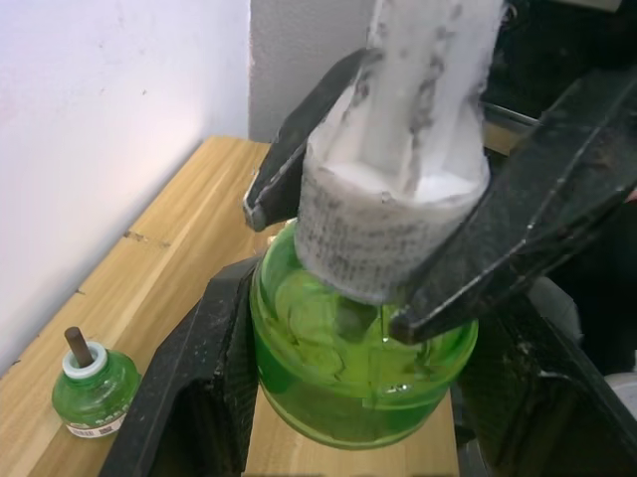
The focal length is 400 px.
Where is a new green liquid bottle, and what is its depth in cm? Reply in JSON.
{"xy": [358, 369], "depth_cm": 6.3}
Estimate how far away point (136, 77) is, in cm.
35.9
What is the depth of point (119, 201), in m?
0.368
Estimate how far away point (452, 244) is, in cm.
5.8
